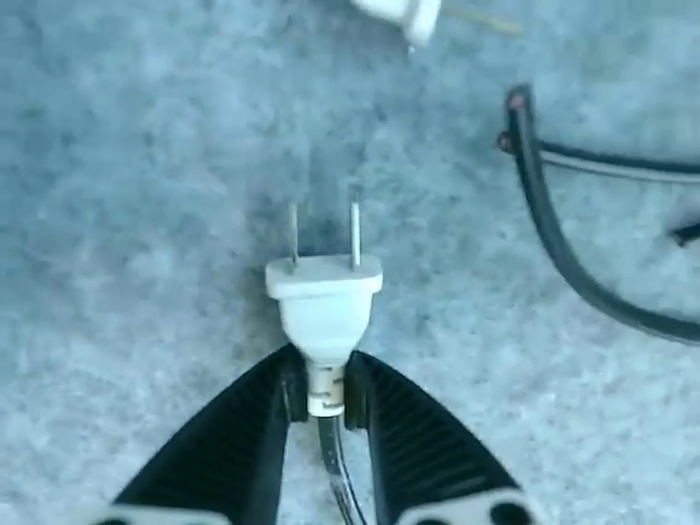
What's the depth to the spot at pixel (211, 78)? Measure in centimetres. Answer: 9.2cm.
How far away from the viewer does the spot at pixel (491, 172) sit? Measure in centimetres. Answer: 10.4cm, roughly.
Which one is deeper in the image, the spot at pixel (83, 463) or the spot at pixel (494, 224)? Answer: I think the spot at pixel (83, 463).
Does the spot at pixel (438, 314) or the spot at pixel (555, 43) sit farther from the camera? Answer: The spot at pixel (438, 314) lies farther out.
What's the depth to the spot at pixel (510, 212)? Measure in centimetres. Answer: About 10.8cm from the camera.
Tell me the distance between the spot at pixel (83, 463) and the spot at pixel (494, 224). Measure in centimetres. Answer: Roughly 12.1cm.
